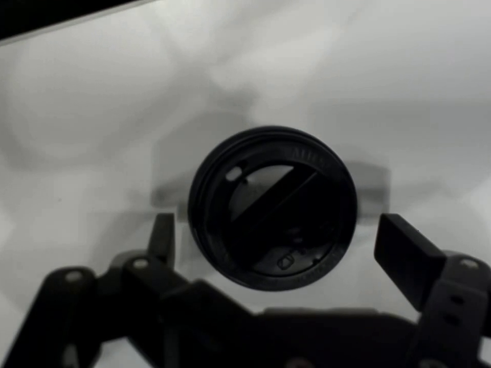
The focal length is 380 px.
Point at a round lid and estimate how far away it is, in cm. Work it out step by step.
Pixel: (272, 209)
Edge pixels: (208, 155), (337, 263)
Size in pixels = sqrt((337 - 208)^2 + (263 - 155)^2) = 168 px
True size ≈ 7.4 cm
Distance from the camera = focal length * true size / size in pixels = 380 * 7.4 / 168 = 16.7 cm
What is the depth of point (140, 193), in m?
0.174
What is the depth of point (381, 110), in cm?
17.6
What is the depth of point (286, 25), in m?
0.166
